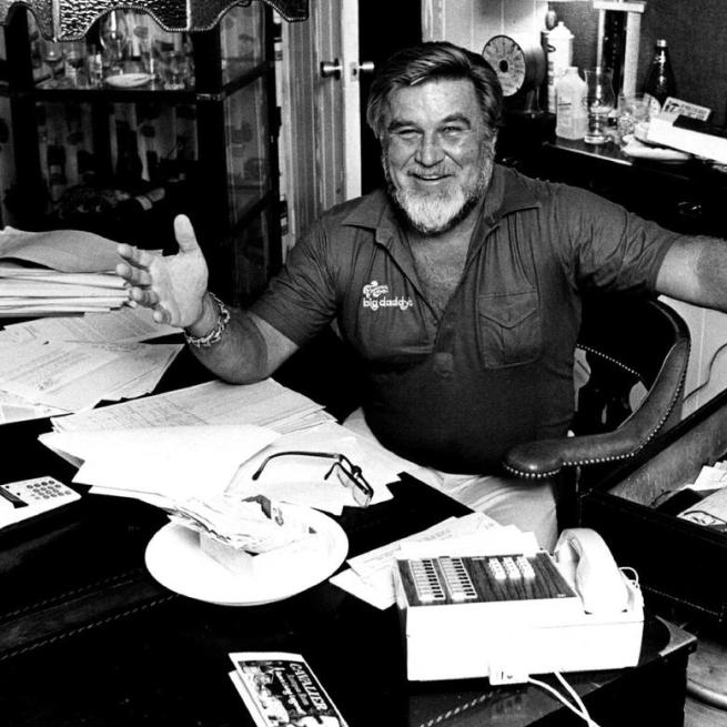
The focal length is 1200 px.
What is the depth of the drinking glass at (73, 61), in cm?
346.3
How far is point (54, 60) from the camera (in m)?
3.478
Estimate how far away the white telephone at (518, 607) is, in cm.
135.0
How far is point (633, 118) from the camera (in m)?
3.264
